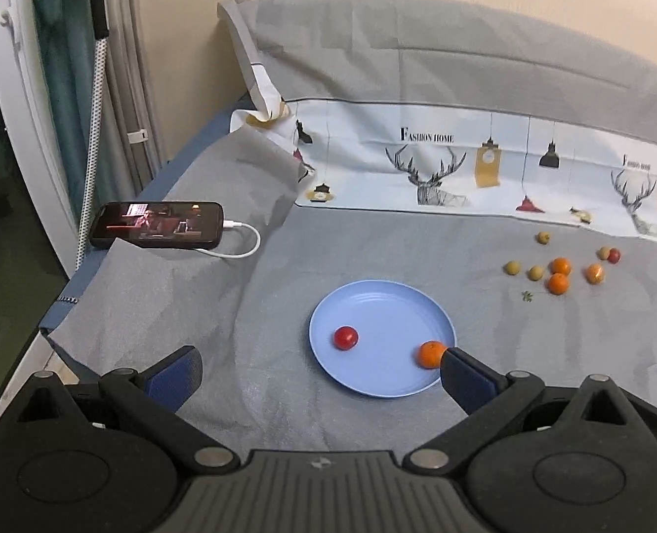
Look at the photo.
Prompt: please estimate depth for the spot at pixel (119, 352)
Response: Approximately 27.2 centimetres.

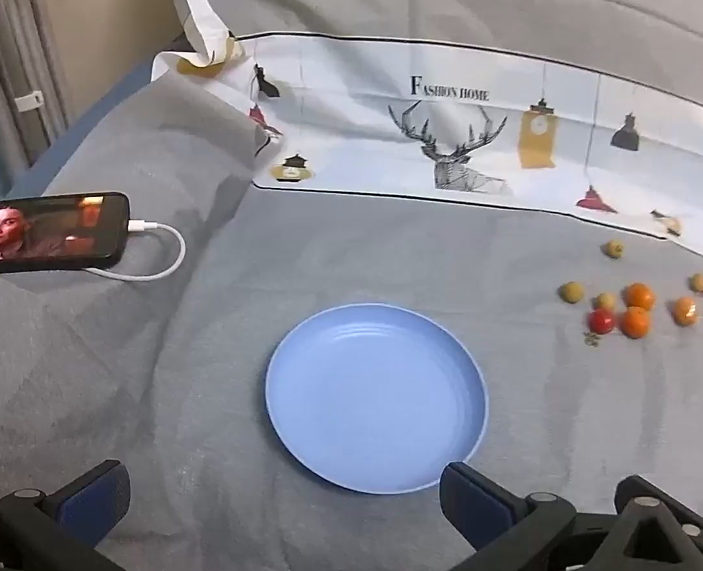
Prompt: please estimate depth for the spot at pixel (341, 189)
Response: Approximately 66.4 centimetres.

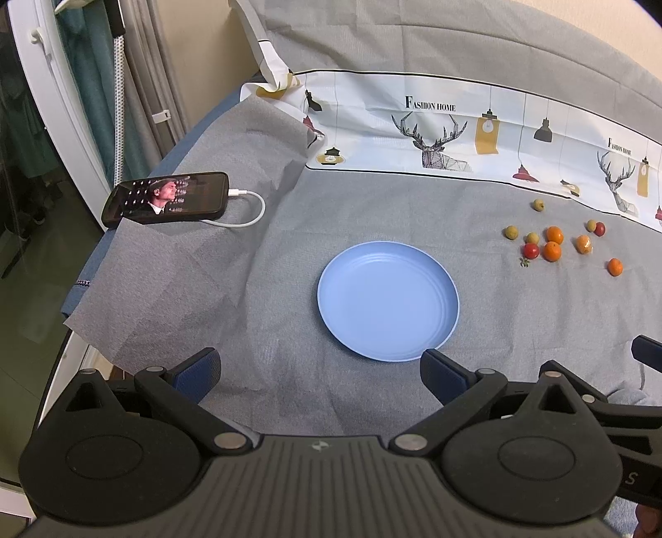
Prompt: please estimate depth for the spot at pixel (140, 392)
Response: Approximately 7.9 centimetres.

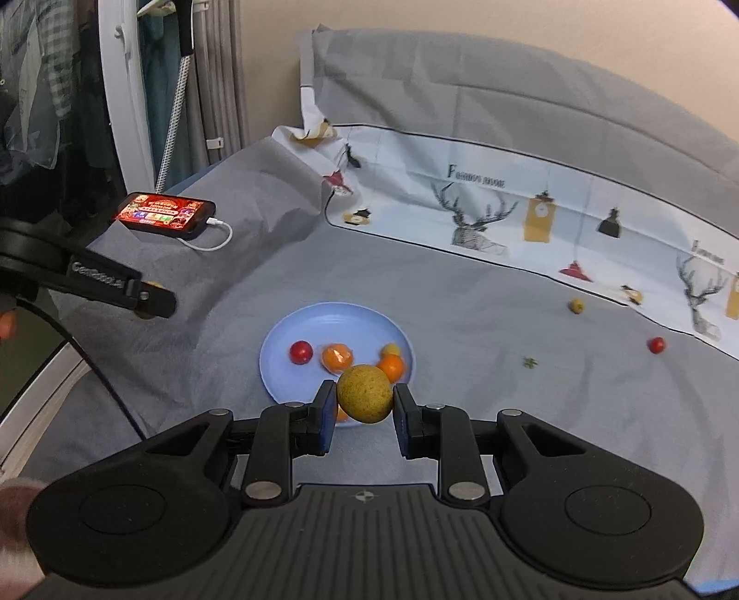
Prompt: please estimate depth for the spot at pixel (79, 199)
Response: Approximately 145.5 centimetres.

